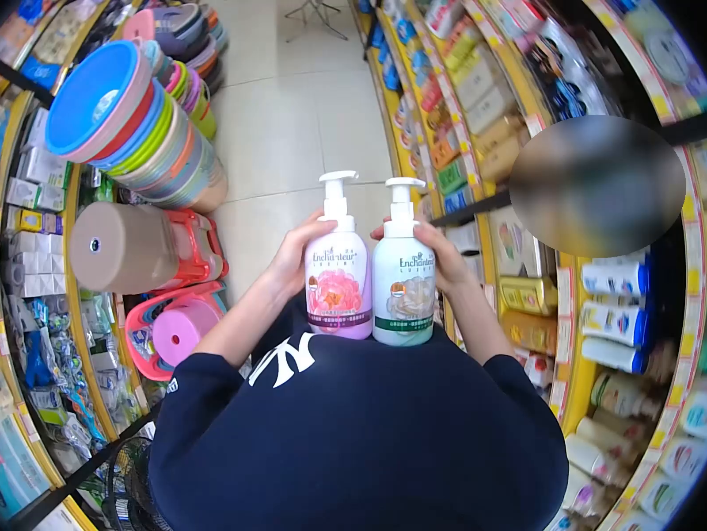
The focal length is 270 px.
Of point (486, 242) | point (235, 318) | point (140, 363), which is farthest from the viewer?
point (140, 363)

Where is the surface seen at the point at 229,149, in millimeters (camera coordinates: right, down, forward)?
(-679, -653, 1301)

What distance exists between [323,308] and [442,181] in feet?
2.432

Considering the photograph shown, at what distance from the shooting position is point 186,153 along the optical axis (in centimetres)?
74.2

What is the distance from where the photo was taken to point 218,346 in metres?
0.300

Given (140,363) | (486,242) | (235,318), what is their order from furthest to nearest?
(140,363) → (486,242) → (235,318)

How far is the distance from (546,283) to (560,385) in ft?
0.709

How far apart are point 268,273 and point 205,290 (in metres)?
0.951

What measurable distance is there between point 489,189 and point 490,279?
0.760 feet

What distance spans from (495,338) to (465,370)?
0.130 metres

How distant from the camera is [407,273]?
0.293 m

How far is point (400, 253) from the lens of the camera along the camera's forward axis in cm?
29.8

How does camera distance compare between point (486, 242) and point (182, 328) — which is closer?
point (486, 242)

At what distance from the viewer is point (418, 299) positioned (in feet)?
0.977

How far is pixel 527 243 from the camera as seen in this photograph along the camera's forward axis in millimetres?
504

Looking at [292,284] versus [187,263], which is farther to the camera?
[187,263]

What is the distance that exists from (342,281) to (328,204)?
0.098 metres

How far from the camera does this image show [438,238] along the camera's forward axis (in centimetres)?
29.5

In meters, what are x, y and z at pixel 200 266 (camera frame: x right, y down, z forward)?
(-0.606, 0.001, 0.959)

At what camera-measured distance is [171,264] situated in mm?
711

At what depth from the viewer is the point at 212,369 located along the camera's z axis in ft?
0.931

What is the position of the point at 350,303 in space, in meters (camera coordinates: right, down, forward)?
(-0.003, 0.041, 0.297)

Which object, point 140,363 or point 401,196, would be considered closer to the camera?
point 401,196
